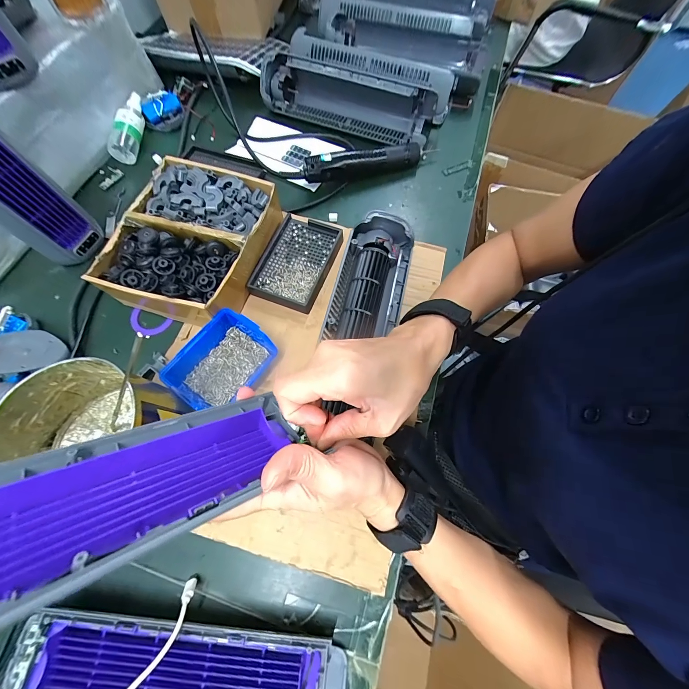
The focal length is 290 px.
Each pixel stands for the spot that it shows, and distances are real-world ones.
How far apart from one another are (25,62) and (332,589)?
74.5cm

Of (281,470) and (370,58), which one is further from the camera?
(370,58)

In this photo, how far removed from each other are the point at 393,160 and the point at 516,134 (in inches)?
37.92

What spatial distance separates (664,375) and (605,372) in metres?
0.030

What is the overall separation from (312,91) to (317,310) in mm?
438

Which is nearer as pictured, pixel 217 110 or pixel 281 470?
pixel 281 470

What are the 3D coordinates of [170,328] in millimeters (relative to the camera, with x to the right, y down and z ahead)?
(-235, -21, 395)

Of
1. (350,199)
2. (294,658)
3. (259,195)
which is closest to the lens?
(294,658)

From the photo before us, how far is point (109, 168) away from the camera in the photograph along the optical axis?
49.0 cm

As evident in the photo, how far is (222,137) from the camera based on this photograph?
52.7 centimetres

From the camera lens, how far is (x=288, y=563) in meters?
0.297

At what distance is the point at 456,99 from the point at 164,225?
60.1 centimetres

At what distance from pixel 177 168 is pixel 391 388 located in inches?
16.64

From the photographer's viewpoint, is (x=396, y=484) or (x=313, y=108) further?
(x=313, y=108)

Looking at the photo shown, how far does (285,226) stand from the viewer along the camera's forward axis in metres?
0.433

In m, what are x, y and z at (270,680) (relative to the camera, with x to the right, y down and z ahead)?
(-0.065, 0.296, 0.257)

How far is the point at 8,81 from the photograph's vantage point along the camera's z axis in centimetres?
38.3

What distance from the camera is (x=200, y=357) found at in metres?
0.366

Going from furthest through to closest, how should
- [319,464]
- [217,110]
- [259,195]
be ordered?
[217,110]
[259,195]
[319,464]

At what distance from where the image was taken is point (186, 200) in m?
0.384

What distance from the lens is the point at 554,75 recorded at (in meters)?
1.167

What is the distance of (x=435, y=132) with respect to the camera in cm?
54.3

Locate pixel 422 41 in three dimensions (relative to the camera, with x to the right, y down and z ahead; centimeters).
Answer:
(15.4, -59.7, 57.5)
